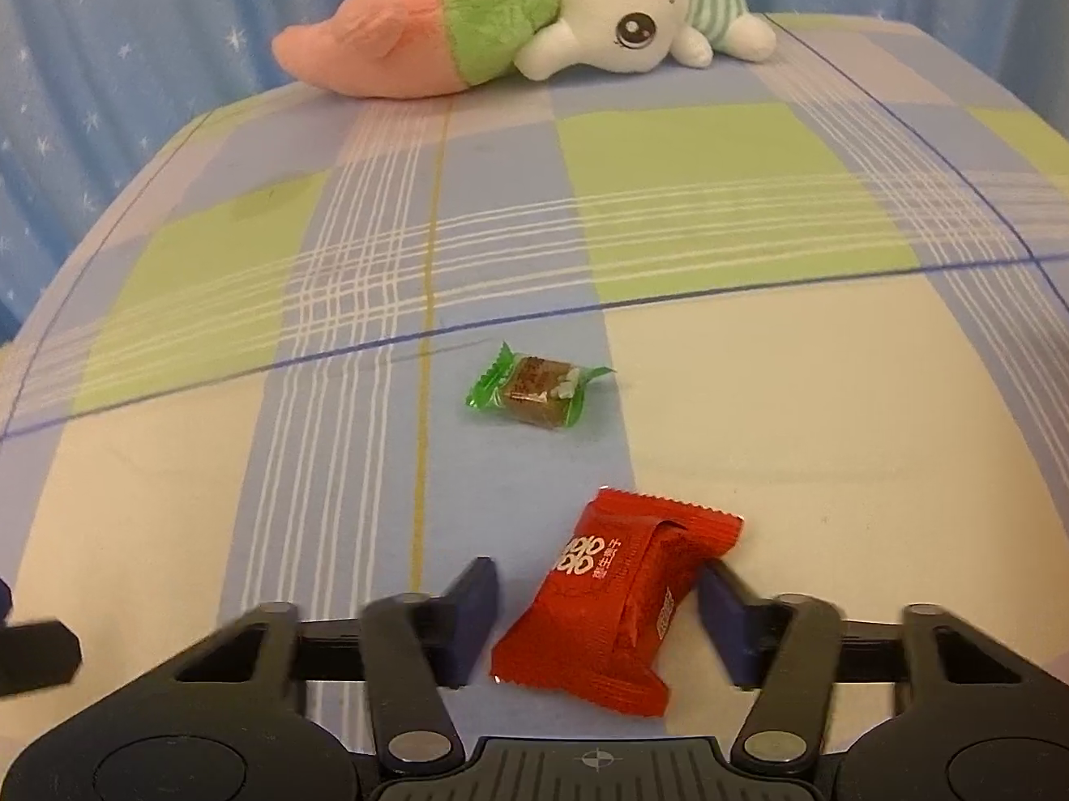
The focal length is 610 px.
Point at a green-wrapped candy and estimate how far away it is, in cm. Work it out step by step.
Pixel: (538, 389)
Endpoints: (529, 425), (544, 358)
Size in the image = sqrt((544 - 529)^2 + (425 - 358)^2) = 69 px
Actual size: about 2.3 cm
Depth = focal length * actual size / size in the image = 610 * 2.3 / 69 = 20.3 cm
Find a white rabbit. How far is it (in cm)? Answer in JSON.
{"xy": [518, 21], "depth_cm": 33.1}
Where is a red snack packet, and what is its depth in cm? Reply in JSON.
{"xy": [619, 608], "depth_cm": 14.3}
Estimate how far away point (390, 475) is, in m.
0.20
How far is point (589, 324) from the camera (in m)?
0.23
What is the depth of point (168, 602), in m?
0.18
